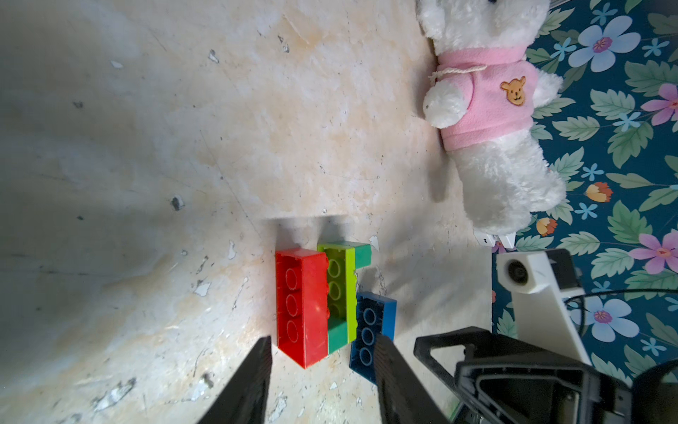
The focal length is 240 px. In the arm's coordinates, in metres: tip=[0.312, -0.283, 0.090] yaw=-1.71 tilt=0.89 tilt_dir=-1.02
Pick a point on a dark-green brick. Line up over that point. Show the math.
Dark-green brick: pixel (337, 331)
Going straight down, the gripper lands at: (245, 304)
Offset right in the picture ≈ 0.052 m
Offset up in the picture ≈ -0.022 m
Picture right, in the arm's axes = (cos(yaw), sin(yaw)) = (cos(-1.71), sin(-1.71)) = (-0.139, -0.990)
Picture up, in the arm's axes = (-sin(yaw), cos(yaw)) = (0.990, -0.139)
Move = offset right × picture right + offset up × picture up = 0.052 × (-0.139, -0.990) + (-0.022) × (0.990, -0.139) = (-0.029, -0.048) m
Target = tip + move = (0.312, -0.283) + (-0.029, -0.048) = (0.283, -0.331) m
Distance to move = √((-0.029)² + (-0.048)²) = 0.056 m
Lined up already (within 0.02 m)? 0.056 ≥ 0.02, so no
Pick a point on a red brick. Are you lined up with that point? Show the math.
Red brick: pixel (302, 304)
Going straight down, the gripper lands at: (245, 304)
Offset right in the picture ≈ 0.022 m
Offset up in the picture ≈ 0.002 m
Picture right, in the arm's axes = (cos(yaw), sin(yaw)) = (cos(-1.71), sin(-1.71)) = (-0.139, -0.990)
Picture up, in the arm's axes = (-sin(yaw), cos(yaw)) = (0.990, -0.139)
Move = offset right × picture right + offset up × picture up = 0.022 × (-0.139, -0.990) + 0.002 × (0.990, -0.139) = (-0.001, -0.022) m
Target = tip + move = (0.312, -0.283) + (-0.001, -0.022) = (0.311, -0.305) m
Distance to move = √((-0.001)² + (-0.022)²) = 0.022 m
Lined up (within 0.02 m)? 0.022 ≥ 0.02, so no
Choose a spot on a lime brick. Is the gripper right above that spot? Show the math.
Lime brick: pixel (342, 286)
Going straight down, the gripper lands at: (245, 304)
Offset right in the picture ≈ 0.061 m
Offset up in the picture ≈ 0.005 m
Picture right, in the arm's axes = (cos(yaw), sin(yaw)) = (cos(-1.71), sin(-1.71)) = (-0.139, -0.990)
Picture up, in the arm's axes = (-sin(yaw), cos(yaw)) = (0.990, -0.139)
Move = offset right × picture right + offset up × picture up = 0.061 × (-0.139, -0.990) + 0.005 × (0.990, -0.139) = (-0.004, -0.061) m
Target = tip + move = (0.312, -0.283) + (-0.004, -0.061) = (0.308, -0.344) m
Distance to move = √((-0.004)² + (-0.061)²) = 0.061 m
Lined up (within 0.02 m)? 0.061 ≥ 0.02, so no
